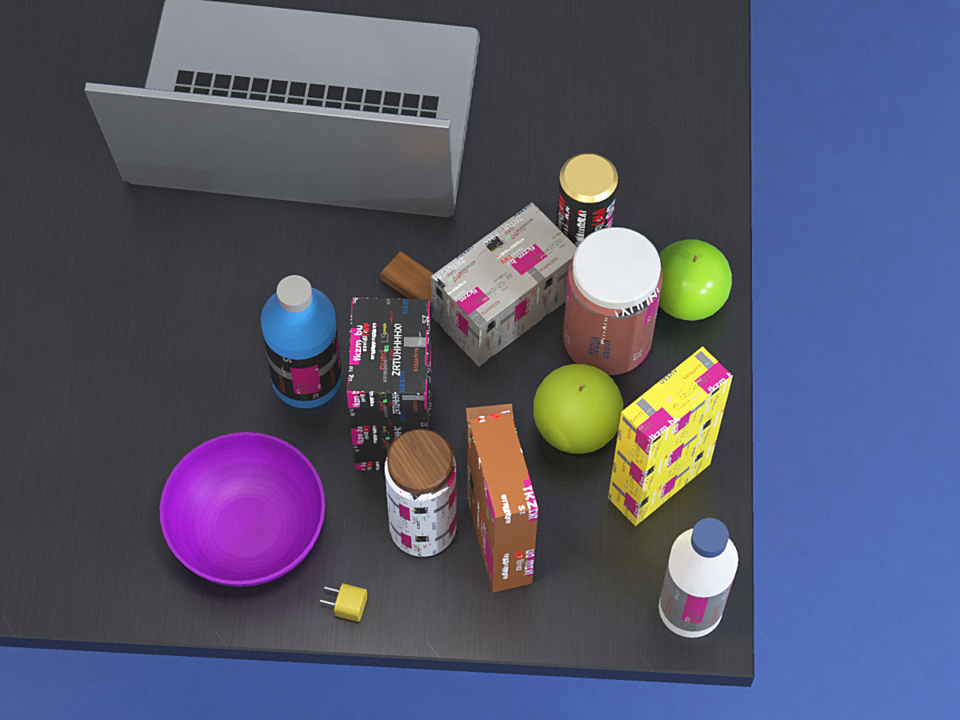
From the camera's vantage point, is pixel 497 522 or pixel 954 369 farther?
pixel 954 369

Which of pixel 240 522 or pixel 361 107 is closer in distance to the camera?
pixel 240 522

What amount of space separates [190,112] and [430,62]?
12.70 inches

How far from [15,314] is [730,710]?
3.409 ft

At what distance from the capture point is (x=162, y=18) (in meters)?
2.137

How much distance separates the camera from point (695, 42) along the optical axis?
7.033ft

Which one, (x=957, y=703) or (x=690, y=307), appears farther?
(x=957, y=703)

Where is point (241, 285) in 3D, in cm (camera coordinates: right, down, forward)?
(-22.8, -7.1, 201.1)

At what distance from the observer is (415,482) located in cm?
175.2

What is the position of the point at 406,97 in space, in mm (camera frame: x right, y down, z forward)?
(-74, -262, 2095)

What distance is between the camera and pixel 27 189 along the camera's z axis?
2058mm

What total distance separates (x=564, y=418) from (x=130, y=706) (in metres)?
0.913

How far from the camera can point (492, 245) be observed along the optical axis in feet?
6.365

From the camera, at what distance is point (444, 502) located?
1.789 m

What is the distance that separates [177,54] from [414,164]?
332mm

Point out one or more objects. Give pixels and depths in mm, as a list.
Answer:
- jar (612, 300): 1844 mm
- charger (348, 602): 1841 mm

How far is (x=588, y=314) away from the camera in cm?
187.2

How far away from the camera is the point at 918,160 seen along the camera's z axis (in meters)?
2.910
